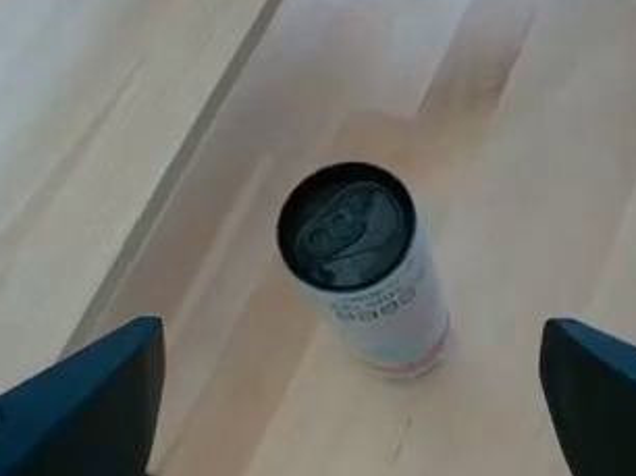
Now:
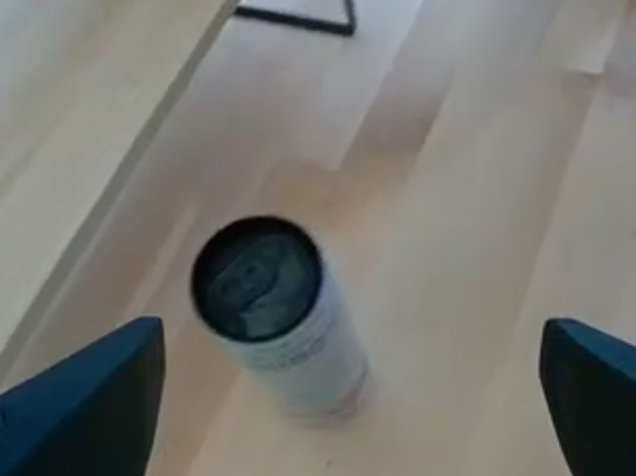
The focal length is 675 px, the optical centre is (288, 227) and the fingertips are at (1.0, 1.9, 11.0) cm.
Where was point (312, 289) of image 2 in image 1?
[403, 238]
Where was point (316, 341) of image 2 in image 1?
[405, 293]
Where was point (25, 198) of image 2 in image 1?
[105, 155]
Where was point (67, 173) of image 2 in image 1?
[146, 128]
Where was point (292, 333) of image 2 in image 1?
[379, 284]
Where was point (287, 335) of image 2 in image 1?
[374, 286]
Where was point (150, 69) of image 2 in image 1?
[225, 22]
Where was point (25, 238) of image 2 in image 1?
[107, 194]
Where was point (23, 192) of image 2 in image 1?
[102, 149]
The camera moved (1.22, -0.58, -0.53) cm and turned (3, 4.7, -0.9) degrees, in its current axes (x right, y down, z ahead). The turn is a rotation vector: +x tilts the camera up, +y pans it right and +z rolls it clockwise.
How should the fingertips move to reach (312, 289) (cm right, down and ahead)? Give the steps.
In image 1: (403, 238)
Lens distortion: small
With the camera's turn undone = (403, 238) rotated by (-3, -4.7, 0.9) degrees = (346, 274)
Disparity in x = 346 − 312 = 34 px
Pixels from centre = 346 − 288 = 58 px
Depth = (focal length × move right − pixels from centre × move ahead) ÷ disparity = (675 × 1.22 − 58 × (-0.53)) ÷ 34 = (823.5 − (-30.74)) ÷ 34 = 854.24 ÷ 34 = 25.1 cm
Right of the camera = (x − centre x) × depth ÷ focal length = (312 − 288) × 25.1 ÷ 675 = 0.9 cm
Down from the camera = (y − centre y) × depth ÷ focal length = (289 − 227) × 25.1 ÷ 675 = 2.3 cm
From the fingertips = (right, down, depth) − fingertips = (0.9, 2.3, 25.1) − (1.0, 1.9, 11.0) = (-0.1, 0.4, 14.1) cm
Between the fingers? no
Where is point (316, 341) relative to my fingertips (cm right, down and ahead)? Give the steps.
In image 1: (405, 293)
Lens distortion: small
With the camera's turn undone = (405, 293) rotated by (-3, -4.7, 0.9) degrees = (348, 329)
Disparity in x = 348 − 316 = 32 px
Pixels from centre = 348 − 288 = 60 px
Depth = (focal length × move right − pixels from centre × move ahead) ÷ disparity = (675 × 1.22 − 60 × (-0.53)) ÷ 32 = (823.5 − (-31.8)) ÷ 32 = 855.3 ÷ 32 = 26.7 cm
Right of the camera = (x − centre x) × depth ÷ focal length = (316 − 288) × 26.7 ÷ 675 = 1.1 cm
Down from the camera = (y − centre y) × depth ÷ focal length = (341 − 227) × 26.7 ÷ 675 = 4.5 cm
From the fingertips = (right, down, depth) − fingertips = (1.1, 4.5, 26.7) − (1.0, 1.9, 11.0) = (0.1, 2.6, 15.7) cm
Between the fingers? no
